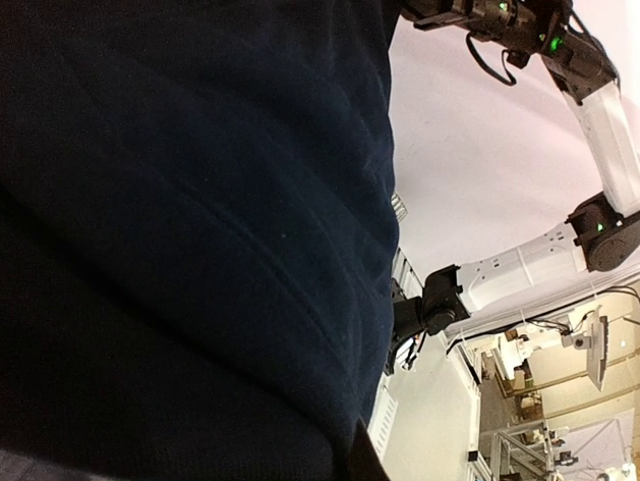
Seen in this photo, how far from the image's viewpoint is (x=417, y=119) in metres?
0.620

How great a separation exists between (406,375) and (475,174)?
40.4 centimetres

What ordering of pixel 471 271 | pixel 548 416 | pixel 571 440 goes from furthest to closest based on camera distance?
pixel 548 416 > pixel 571 440 > pixel 471 271

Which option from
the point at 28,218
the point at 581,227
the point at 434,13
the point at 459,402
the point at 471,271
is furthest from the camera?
the point at 459,402

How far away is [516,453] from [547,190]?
11.104 ft

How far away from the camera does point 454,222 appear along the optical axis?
69.6cm

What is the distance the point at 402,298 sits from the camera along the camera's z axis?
26.41 inches

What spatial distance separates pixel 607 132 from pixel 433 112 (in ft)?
1.185

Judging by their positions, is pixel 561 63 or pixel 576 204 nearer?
pixel 561 63

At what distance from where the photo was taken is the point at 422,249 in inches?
29.62

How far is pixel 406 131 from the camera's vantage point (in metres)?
0.639

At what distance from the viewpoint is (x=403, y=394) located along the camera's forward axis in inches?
21.23

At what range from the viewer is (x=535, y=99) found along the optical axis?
0.518m

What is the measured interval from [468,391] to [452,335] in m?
0.177

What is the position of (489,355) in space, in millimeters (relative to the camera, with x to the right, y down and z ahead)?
(662, 446, 1191)

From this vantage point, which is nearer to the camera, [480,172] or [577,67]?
[577,67]

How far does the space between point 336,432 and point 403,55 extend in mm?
646

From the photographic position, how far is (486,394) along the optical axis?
3183 millimetres

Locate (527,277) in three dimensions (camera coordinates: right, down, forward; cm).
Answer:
(29.2, 5.3, 42.7)

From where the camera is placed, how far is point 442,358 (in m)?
0.741

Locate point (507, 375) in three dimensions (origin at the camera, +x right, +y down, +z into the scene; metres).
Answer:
(0.768, 0.553, 1.209)

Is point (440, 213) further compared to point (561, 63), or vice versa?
point (440, 213)

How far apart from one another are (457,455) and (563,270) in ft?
1.631
